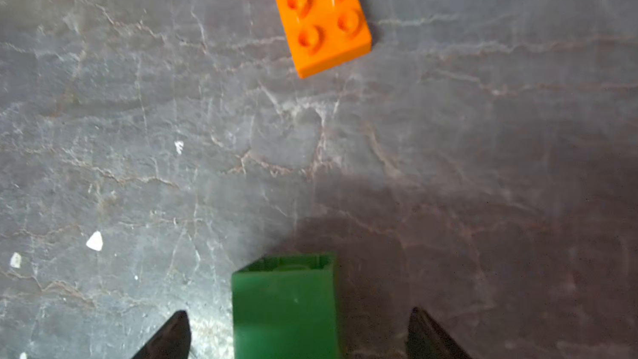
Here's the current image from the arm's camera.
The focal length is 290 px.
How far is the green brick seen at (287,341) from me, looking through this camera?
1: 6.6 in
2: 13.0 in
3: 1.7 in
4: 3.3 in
4: 3.3 in
